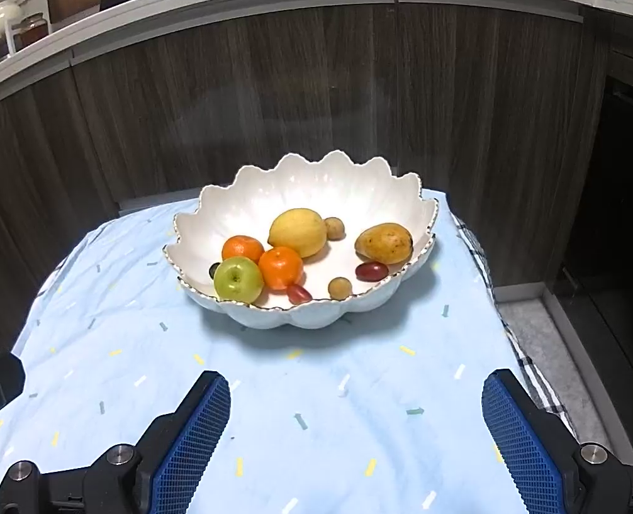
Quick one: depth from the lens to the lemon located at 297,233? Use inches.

15.8 inches.

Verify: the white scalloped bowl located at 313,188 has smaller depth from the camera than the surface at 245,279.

No.

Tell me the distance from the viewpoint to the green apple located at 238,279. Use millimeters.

359 millimeters.

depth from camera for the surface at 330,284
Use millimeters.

372 millimeters.

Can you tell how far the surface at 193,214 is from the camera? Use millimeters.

441 millimeters.

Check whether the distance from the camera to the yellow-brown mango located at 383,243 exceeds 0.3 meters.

Yes.

